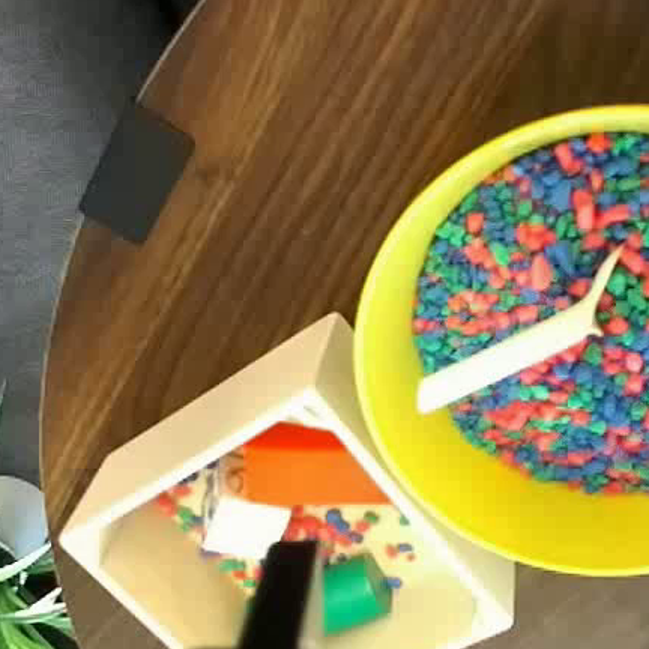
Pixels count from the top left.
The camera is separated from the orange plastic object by 17.2 in.
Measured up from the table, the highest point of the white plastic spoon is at 5.4 in.
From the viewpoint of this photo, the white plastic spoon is 13.1 in away.
